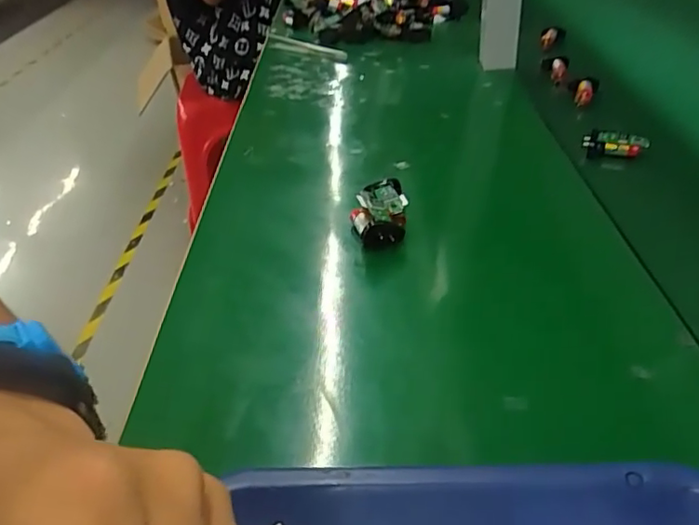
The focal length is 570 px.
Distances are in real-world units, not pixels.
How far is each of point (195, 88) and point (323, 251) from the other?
1216 millimetres

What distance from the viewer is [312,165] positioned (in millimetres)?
557

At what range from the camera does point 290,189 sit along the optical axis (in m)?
0.530

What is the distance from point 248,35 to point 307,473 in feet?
4.126

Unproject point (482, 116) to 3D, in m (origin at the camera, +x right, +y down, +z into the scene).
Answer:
(0.157, -0.172, 0.680)

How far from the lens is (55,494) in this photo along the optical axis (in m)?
0.101

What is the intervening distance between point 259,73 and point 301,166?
286 millimetres

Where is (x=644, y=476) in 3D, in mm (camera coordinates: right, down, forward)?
(125, 91, 246)

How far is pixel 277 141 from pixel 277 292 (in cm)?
25.7

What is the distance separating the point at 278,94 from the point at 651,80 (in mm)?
597

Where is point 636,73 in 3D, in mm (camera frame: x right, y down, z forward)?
(451, -299, 918)

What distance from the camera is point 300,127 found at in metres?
0.646

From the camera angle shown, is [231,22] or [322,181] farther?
[231,22]

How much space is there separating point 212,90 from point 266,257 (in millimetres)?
1158

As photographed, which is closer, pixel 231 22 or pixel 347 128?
pixel 347 128

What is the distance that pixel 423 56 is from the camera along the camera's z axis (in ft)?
2.695

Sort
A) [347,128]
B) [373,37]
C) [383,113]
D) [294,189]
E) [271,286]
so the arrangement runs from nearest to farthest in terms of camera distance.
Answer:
[271,286] < [294,189] < [347,128] < [383,113] < [373,37]

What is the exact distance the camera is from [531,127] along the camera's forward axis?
2.199 ft

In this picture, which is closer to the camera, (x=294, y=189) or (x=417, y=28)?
(x=294, y=189)

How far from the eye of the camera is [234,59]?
1.358m

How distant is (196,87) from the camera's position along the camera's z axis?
150.4 cm

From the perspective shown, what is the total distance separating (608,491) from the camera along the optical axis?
0.248 m

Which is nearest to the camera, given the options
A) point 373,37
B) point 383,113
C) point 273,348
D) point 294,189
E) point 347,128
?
point 273,348
